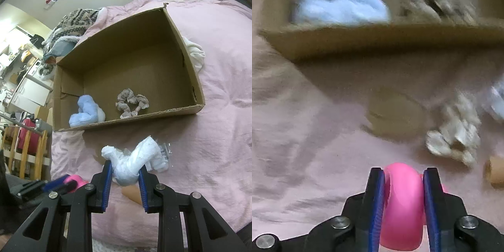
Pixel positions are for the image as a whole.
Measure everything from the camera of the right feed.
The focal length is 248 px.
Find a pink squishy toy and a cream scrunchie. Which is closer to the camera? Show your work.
Pink squishy toy: pixel (402, 210), depth ≈ 10.8 cm
Cream scrunchie: pixel (455, 133), depth ≈ 18.6 cm
Comparison: 10.8 < 18.6
Closer to the camera: pink squishy toy
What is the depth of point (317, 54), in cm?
20.3
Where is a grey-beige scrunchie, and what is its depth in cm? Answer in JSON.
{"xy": [439, 7], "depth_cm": 24.2}
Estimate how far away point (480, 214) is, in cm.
18.1
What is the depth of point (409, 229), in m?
0.106
